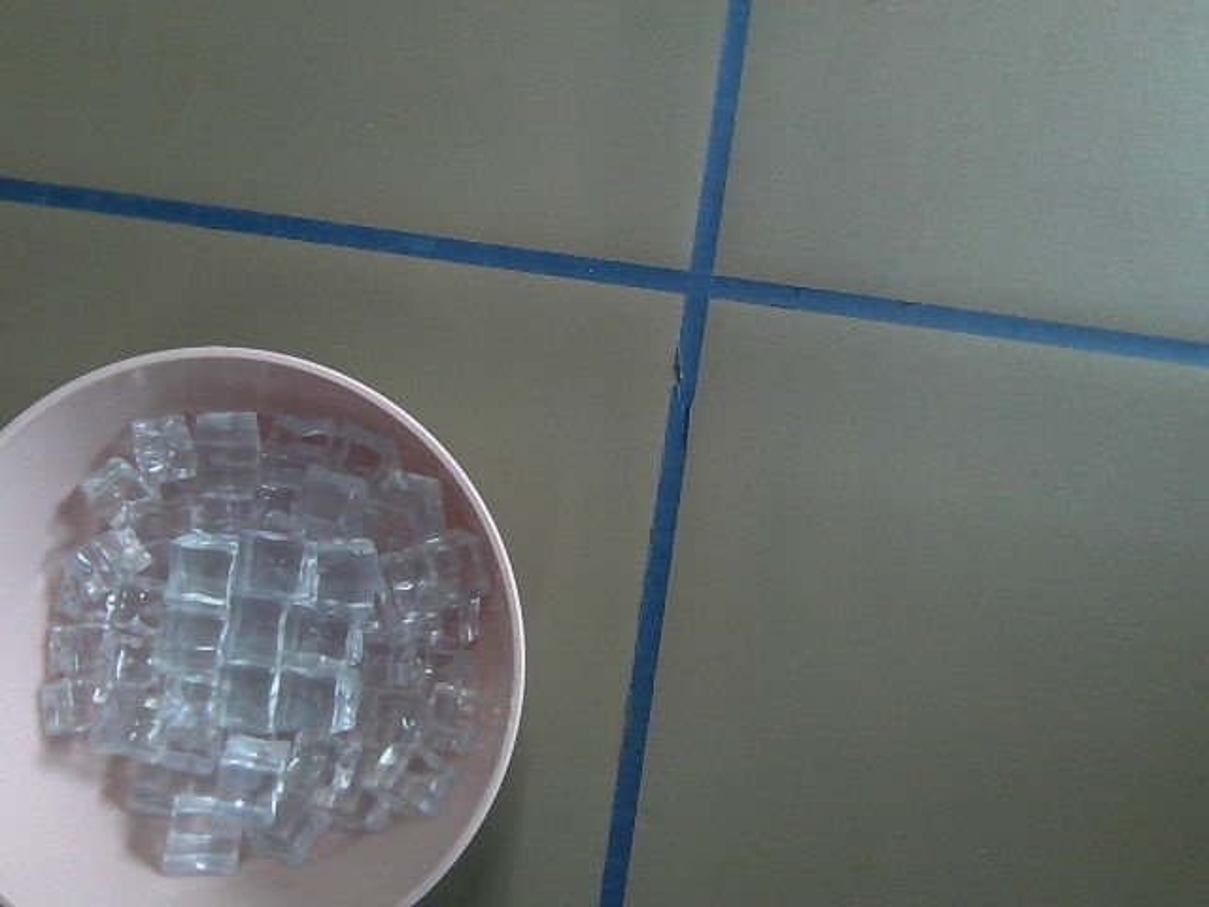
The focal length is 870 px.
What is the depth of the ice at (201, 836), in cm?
31.4
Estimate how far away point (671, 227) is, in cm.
38.2
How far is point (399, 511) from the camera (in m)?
0.329
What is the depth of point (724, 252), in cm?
38.1
